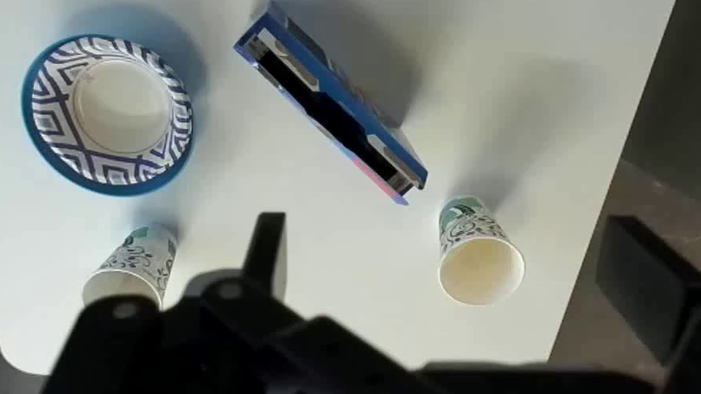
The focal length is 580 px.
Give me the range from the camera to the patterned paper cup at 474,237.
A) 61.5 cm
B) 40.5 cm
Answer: A
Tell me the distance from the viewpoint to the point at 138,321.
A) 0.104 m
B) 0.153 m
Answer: A
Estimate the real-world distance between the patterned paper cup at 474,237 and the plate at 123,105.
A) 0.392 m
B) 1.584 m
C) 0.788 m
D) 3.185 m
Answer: A
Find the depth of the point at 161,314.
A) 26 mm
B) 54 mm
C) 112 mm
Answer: C
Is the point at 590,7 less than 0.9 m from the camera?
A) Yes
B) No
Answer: A
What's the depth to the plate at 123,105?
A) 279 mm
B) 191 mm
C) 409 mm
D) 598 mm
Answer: D
